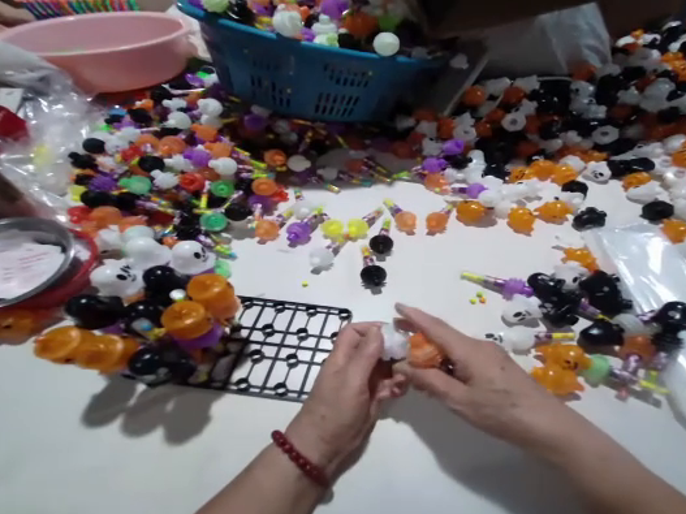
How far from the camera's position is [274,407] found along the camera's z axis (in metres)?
0.410

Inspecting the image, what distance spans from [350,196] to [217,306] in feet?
1.060

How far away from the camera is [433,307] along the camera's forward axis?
18.91 inches

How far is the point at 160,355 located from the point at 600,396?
1.328 feet

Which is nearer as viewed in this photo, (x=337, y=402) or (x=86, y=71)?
(x=337, y=402)

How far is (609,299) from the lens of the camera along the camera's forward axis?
0.447 meters

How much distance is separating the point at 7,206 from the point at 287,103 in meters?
0.381

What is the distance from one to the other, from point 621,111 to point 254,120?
0.619 metres

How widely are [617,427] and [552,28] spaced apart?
0.833 m

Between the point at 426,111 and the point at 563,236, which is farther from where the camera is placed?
the point at 426,111

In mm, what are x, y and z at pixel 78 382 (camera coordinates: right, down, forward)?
(-251, 160, 442)

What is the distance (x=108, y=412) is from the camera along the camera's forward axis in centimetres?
41.7

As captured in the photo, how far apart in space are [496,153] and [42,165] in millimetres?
672

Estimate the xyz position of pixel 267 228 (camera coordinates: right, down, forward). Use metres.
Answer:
(-0.097, -0.052, 0.564)

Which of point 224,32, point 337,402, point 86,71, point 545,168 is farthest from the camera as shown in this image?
point 86,71

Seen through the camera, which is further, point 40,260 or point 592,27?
point 592,27

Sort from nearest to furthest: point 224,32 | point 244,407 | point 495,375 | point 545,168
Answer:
point 495,375, point 244,407, point 224,32, point 545,168

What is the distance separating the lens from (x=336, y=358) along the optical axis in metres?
0.365

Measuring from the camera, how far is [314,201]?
1.974ft

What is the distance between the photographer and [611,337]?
41.1cm

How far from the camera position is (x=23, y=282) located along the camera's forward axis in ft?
1.643

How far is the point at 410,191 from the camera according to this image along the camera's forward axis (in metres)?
0.622

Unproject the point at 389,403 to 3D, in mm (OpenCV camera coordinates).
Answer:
(45, 179, 391)
